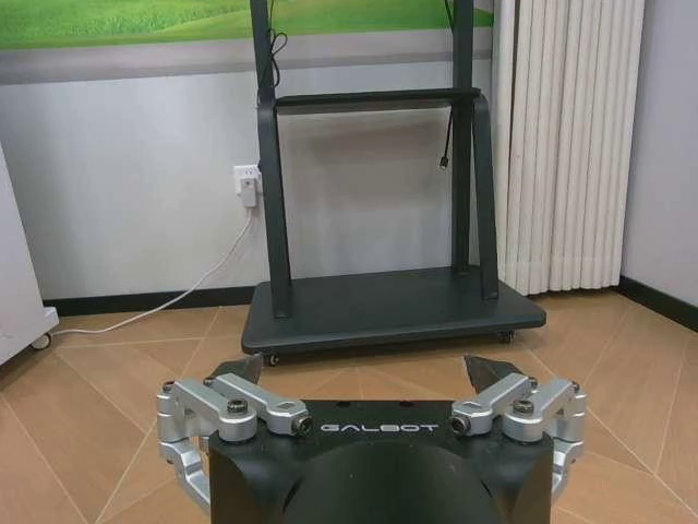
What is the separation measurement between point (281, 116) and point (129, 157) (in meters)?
0.463

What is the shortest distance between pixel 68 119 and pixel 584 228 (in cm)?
150.2

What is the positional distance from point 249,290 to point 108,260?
44.2 centimetres

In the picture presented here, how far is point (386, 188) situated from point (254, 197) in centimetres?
39.8

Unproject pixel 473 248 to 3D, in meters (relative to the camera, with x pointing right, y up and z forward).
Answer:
(0.406, 0.055, 1.328)

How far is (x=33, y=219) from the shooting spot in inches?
50.02

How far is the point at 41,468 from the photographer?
2.284 ft

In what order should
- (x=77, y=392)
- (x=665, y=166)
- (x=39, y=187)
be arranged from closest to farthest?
1. (x=77, y=392)
2. (x=665, y=166)
3. (x=39, y=187)

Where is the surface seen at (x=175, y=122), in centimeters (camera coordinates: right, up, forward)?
(-48.4, 41.2, 122.0)

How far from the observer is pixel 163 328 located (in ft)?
4.029

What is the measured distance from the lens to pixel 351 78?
121.4cm

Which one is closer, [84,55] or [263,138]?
[263,138]

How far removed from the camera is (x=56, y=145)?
1217 mm

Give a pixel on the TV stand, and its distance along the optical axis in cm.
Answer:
(382, 307), 106.7 cm

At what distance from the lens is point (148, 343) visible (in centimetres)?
113.7

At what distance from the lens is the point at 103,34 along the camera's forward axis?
1.145m

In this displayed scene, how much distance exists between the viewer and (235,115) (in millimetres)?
1223

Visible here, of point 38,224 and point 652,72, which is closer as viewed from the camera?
point 652,72
